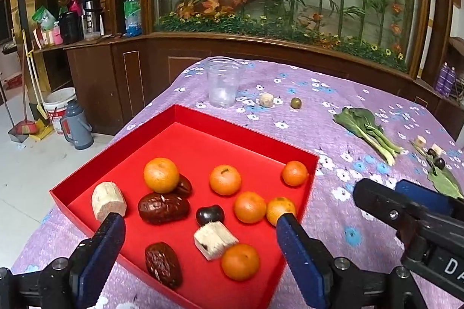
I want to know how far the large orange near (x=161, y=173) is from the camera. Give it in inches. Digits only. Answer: 8.6
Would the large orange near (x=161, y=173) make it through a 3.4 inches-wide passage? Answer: yes
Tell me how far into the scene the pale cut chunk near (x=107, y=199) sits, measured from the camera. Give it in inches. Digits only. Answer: 8.3
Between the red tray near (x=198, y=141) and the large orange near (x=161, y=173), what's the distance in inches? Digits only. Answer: 5.3
